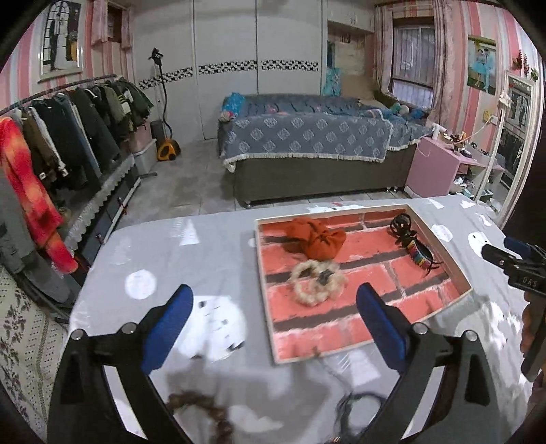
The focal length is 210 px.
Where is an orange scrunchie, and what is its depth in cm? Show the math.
Position in the image: (316, 237)
Edge pixels: (286, 228), (339, 249)
Apparent size = sqrt((339 - 286)^2 + (249 - 228)^2) = 57 px
True size: about 9.2 cm
Distance from the camera = focal length * true size / apparent size = 210 * 9.2 / 57 = 33.9 cm
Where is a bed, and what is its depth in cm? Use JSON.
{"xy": [307, 147], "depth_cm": 143.3}
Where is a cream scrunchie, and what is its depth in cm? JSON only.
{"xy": [317, 283], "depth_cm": 28.0}
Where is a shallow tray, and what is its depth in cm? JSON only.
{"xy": [264, 290], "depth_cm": 25.9}
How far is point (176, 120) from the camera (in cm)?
279.0
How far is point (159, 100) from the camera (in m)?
2.498
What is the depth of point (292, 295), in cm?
28.6
